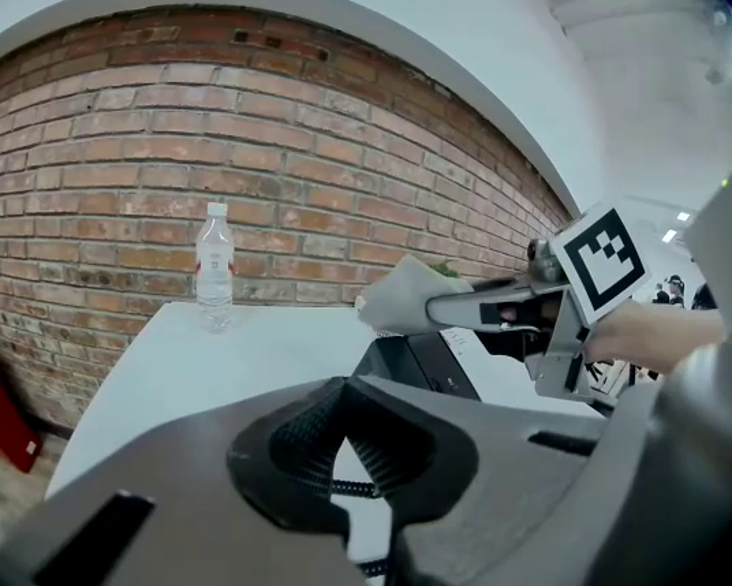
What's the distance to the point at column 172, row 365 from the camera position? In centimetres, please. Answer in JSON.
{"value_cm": 21.8}
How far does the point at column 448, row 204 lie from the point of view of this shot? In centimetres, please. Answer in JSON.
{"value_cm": 61.0}
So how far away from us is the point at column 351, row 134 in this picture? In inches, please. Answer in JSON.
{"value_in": 16.1}
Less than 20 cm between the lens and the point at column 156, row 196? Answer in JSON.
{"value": false}
